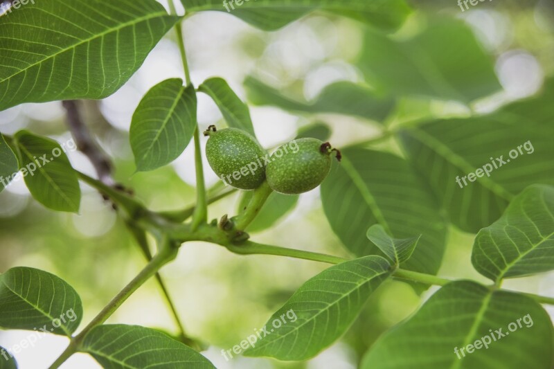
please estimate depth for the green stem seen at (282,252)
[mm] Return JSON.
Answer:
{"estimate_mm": 244}
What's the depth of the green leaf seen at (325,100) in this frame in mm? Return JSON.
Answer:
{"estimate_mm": 373}
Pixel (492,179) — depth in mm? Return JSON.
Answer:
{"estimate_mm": 299}
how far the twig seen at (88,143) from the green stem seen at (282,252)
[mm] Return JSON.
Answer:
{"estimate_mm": 150}
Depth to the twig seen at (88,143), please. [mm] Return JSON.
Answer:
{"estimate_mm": 356}
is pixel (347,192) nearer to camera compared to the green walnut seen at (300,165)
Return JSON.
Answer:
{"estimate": false}
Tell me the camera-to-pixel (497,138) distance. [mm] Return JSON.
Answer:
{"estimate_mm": 308}
